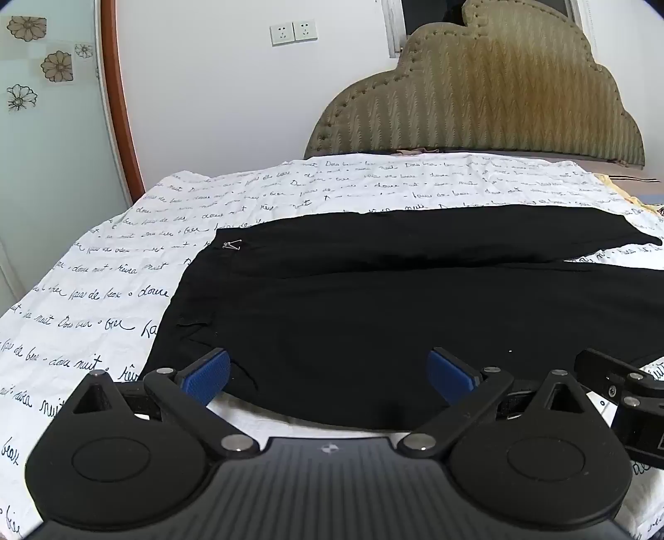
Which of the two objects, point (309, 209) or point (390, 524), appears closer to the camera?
point (390, 524)

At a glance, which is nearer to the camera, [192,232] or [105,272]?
[105,272]

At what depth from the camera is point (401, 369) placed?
0.736ft

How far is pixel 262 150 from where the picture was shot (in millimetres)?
1117

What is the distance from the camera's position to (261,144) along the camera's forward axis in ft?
3.62

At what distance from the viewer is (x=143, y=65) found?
2.811 ft

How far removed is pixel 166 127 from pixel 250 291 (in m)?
1.09

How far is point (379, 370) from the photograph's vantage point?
0.23 meters

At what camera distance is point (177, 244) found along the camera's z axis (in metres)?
0.45

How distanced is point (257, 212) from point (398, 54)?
3.075 feet

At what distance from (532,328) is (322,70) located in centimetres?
112.1

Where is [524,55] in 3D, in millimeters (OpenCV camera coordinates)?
(819, -944, 864)

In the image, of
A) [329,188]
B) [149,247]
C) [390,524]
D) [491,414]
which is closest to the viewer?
[390,524]

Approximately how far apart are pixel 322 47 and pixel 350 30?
133mm

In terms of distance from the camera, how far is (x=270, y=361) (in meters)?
0.24

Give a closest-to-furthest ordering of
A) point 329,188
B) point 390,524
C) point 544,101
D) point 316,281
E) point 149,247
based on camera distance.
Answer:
point 390,524
point 316,281
point 149,247
point 329,188
point 544,101

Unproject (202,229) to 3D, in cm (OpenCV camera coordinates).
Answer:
(-22.3, -8.5, 50.1)

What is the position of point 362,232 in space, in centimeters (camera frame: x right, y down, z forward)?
(4.1, -6.0, 40.3)

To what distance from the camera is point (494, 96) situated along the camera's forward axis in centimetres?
97.7

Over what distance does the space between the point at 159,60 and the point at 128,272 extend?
1.05m

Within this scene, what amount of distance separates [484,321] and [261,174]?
65.0cm

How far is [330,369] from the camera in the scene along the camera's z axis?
23.1 centimetres

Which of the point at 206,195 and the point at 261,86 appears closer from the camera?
the point at 206,195
